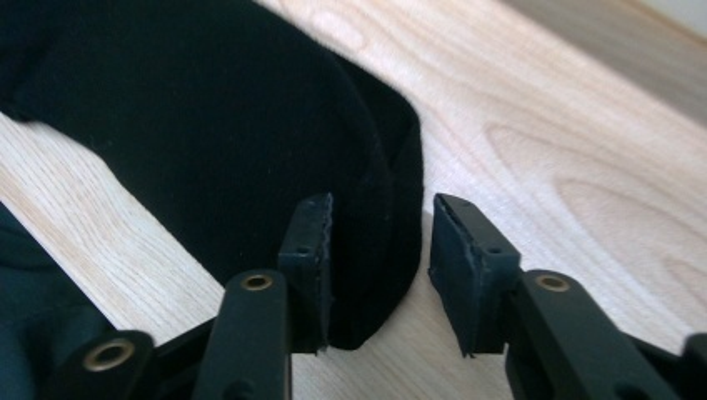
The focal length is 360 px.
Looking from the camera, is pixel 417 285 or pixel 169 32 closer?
pixel 417 285

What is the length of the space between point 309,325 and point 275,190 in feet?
0.15

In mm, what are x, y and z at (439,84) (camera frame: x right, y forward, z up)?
(31, 128, 41)

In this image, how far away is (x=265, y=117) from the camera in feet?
0.37

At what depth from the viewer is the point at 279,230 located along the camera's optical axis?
0.341 feet

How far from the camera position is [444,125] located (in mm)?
125

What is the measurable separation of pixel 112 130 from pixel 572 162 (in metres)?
0.15

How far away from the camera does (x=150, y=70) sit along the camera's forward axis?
0.12 meters

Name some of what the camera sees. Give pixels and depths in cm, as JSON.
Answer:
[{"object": "sock", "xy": [252, 125], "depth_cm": 11.4}]

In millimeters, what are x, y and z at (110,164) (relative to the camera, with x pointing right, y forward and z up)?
(-82, 123, 13)

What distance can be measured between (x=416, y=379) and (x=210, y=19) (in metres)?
0.14

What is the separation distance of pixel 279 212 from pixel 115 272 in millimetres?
69

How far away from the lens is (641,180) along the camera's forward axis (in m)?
0.12

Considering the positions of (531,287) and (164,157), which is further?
(164,157)

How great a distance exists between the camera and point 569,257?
115 millimetres

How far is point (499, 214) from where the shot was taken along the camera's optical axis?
119 millimetres

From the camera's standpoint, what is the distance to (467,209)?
0.09 metres

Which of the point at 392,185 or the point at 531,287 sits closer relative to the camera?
the point at 531,287
